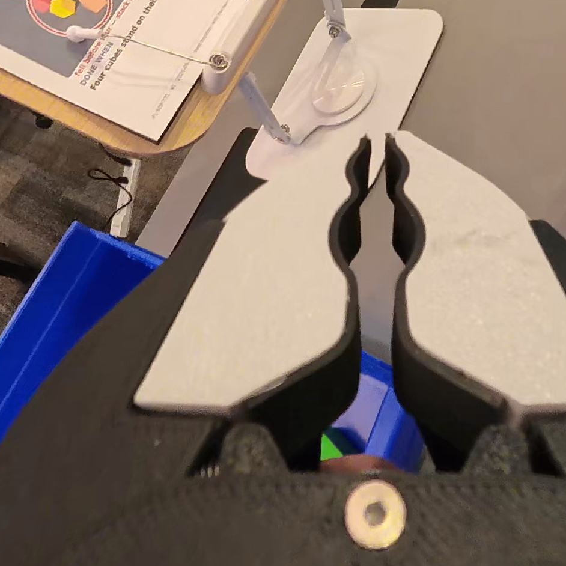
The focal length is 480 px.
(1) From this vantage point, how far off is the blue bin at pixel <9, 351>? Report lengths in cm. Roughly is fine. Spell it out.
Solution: Forty-three centimetres
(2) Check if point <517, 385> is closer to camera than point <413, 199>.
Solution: Yes
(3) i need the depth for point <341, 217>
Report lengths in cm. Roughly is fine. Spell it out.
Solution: Nine centimetres
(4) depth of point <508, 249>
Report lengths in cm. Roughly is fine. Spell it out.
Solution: Eight centimetres
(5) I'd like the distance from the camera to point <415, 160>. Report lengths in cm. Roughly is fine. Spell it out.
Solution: Ten centimetres
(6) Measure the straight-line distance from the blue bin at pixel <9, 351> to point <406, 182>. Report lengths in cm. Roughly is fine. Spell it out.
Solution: Forty centimetres
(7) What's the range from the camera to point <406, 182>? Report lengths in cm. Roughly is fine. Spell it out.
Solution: Ten centimetres
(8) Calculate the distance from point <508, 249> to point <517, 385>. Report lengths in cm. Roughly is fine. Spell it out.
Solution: Three centimetres
